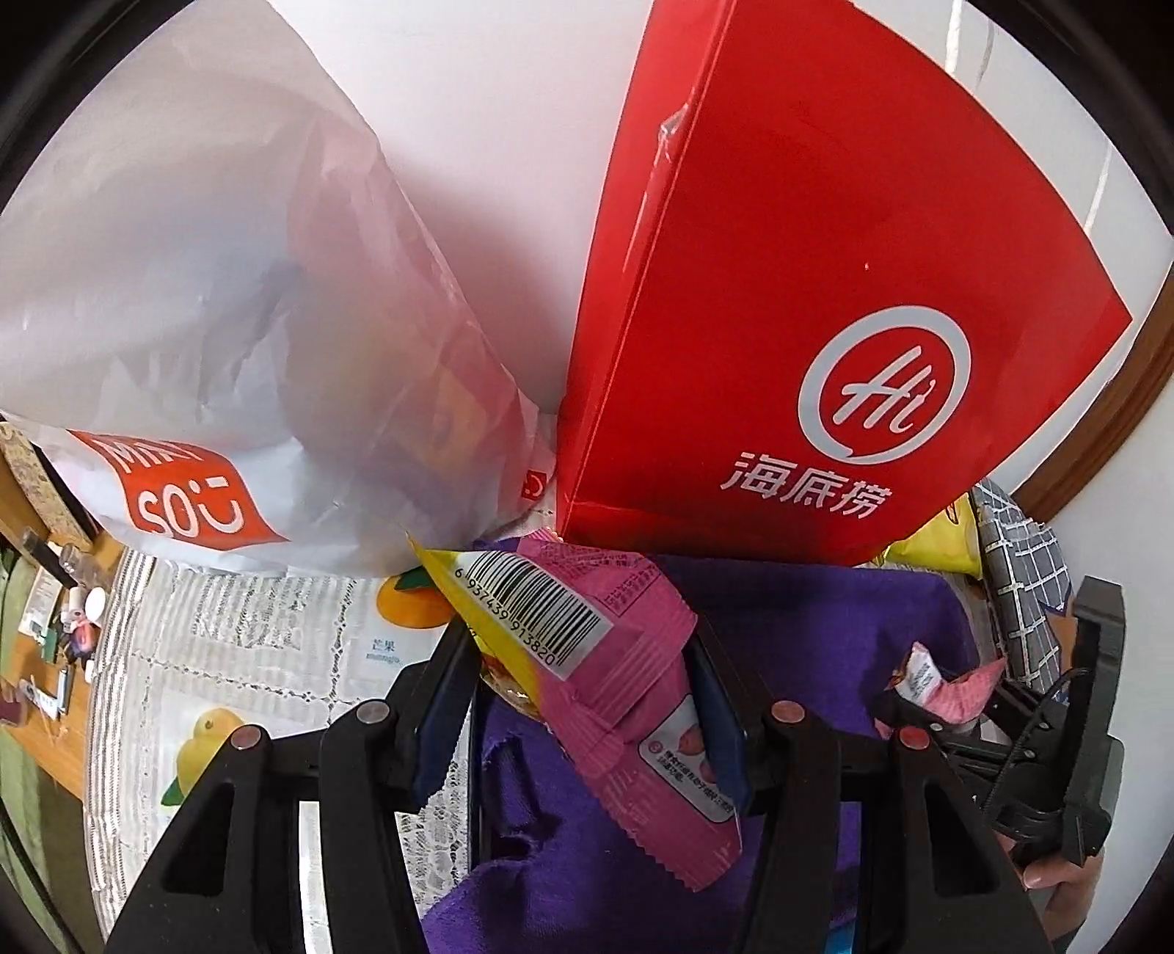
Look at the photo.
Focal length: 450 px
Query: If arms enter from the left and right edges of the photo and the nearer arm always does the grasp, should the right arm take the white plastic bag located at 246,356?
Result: No.
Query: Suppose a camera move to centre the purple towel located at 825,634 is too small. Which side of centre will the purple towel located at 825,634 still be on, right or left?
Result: Right.
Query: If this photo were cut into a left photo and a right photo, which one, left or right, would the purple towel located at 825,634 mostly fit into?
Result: Right.
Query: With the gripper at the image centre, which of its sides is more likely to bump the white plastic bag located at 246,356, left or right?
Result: Left.
